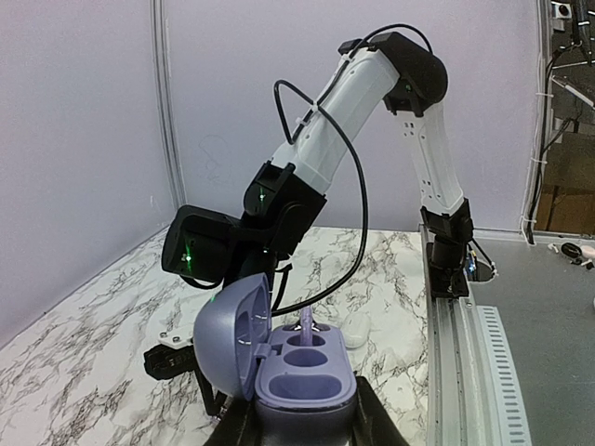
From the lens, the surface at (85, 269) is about sixty-three centimetres away.
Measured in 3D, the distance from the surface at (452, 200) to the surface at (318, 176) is twenty-seven centimetres.
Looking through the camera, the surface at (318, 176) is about thirty-two centimetres away.
